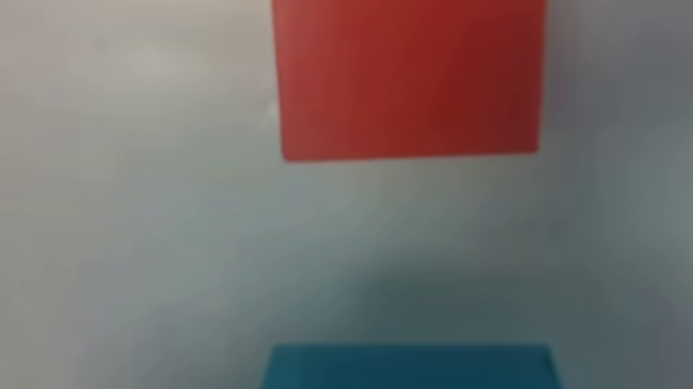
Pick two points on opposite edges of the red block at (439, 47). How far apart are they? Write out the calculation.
Physical span ≈ 4.1 cm
Edge pixels: (276, 47), (542, 47)
Span in the image = 542 - 276 = 266 px
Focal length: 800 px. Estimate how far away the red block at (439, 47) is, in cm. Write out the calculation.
Depth = focal length · physical span / span in the image = 800 · 4.1 / 266 = 12.3 cm
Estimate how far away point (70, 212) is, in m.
0.176
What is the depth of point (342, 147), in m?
0.128
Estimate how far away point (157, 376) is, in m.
0.189
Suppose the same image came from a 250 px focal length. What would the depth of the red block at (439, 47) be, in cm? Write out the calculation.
Depth = focal length · physical span / span in the image = 250 · 4.1 / 266 = 3.9 cm
